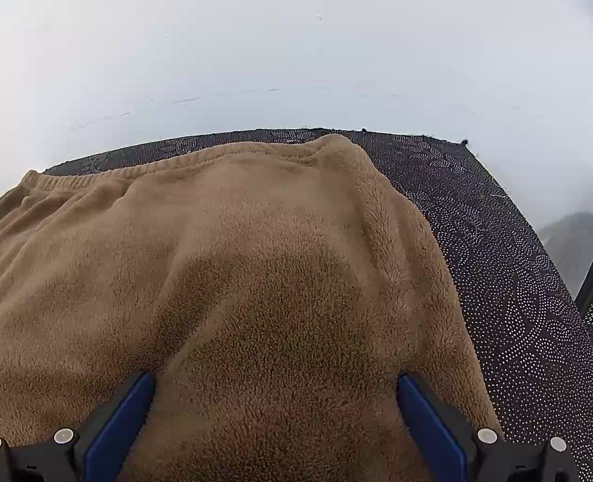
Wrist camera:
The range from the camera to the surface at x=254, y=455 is 78 mm.
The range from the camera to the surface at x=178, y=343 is 110 mm.
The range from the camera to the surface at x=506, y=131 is 374 mm.
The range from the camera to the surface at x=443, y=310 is 117 mm.
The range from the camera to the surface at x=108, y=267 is 136 mm.
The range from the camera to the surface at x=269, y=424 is 86 mm.
